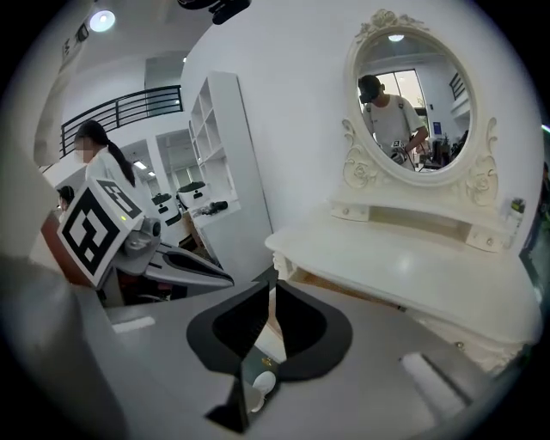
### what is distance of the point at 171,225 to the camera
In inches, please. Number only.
72.0

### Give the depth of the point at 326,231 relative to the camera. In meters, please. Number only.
0.469

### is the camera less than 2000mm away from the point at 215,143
Yes

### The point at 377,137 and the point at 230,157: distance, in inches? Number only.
35.8

